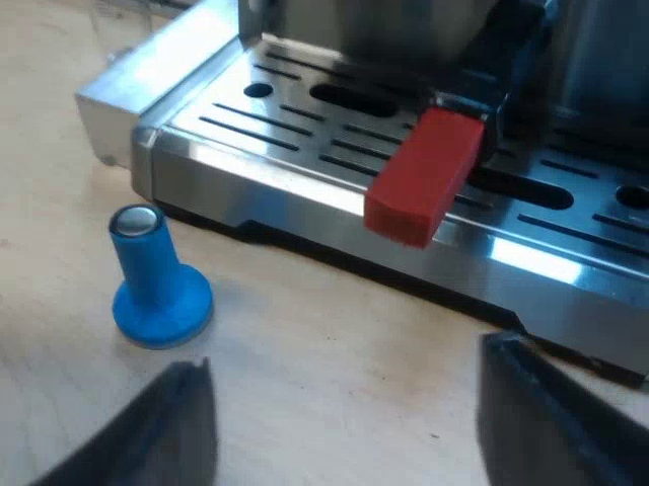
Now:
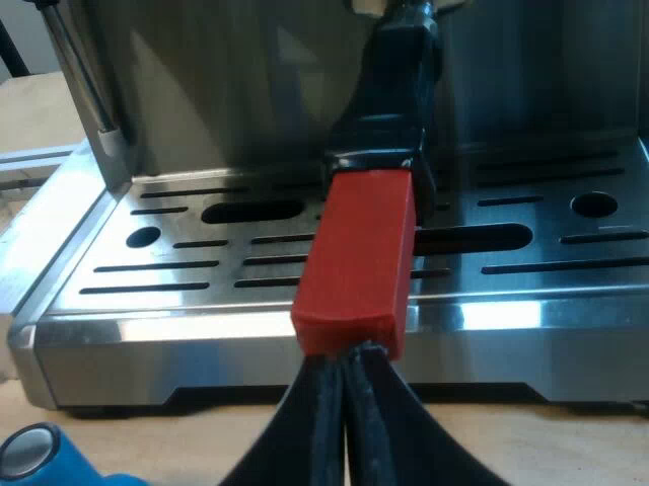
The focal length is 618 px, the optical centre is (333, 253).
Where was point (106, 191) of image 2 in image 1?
[238, 39]
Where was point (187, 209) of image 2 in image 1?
[299, 78]
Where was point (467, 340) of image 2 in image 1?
[479, 264]
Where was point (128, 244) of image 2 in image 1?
[245, 92]
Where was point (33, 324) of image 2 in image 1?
[154, 129]
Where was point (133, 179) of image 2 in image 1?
[263, 36]
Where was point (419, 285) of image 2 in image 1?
[466, 209]
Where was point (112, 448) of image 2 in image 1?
[184, 245]
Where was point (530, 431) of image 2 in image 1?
hidden
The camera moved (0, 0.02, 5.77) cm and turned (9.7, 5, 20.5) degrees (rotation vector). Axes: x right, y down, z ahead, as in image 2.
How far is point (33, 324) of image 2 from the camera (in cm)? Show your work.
Match in image 1: (154, 129)
Lens distortion: small
With the camera's turn undone = (154, 129) rotated by (-9.7, -5, -20.5) degrees = (83, 312)
Disparity in x = 83 − 33 = 50 px
Pixels from centre = 83 − 333 = -250 px
Depth = (focal length × move right − pixels from centre × move ahead) / disparity = (618 × 0 − (-250) × 5.77) / 50 = (0 − (-1442.5)) / 50 = 1442.5 / 50 = 28.9 cm
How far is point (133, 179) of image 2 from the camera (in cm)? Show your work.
Match in image 1: (263, 36)
Lens distortion: small
With the camera's turn undone = (263, 36) rotated by (-9.7, -5, -20.5) degrees = (160, 189)
Disparity in x = 160 − 133 = 27 px
Pixels from centre = 160 − 333 = -173 px
Depth = (focal length × move right − pixels from centre × move ahead) / disparity = (618 × 0 − (-173) × 5.77) / 27 = (0 − (-998.21)) / 27 = 998.21 / 27 = 37.0 cm
